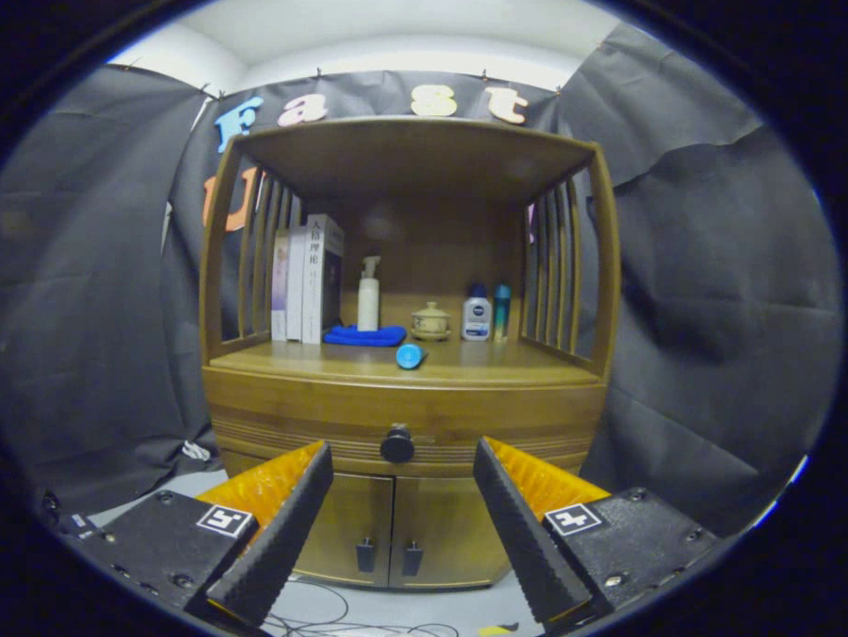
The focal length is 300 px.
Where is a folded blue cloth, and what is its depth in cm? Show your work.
Pixel: (364, 336)
Opposite edges: (324, 336), (405, 336)
Size in pixels = 405 − 324 = 81 px
Real size ≈ 16.0 cm
Distance from the camera = focal length × real size / size in pixels = 300 × 16.0 / 81 = 59.3 cm
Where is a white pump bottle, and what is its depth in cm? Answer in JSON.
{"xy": [369, 295], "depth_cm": 66.0}
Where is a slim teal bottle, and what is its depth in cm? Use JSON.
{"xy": [501, 311], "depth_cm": 65.3}
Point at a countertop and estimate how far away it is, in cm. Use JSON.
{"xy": [452, 360], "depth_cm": 45.5}
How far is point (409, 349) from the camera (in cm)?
41.3
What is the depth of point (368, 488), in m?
0.35
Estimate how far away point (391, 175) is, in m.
0.53
